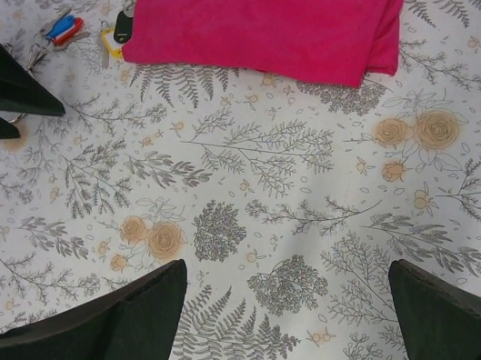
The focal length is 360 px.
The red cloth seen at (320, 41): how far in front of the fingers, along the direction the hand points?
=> About 28.3 centimetres.
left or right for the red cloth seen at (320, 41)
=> Right!
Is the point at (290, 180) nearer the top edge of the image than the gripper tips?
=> Yes.
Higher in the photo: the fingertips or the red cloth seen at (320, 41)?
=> The red cloth seen at (320, 41).
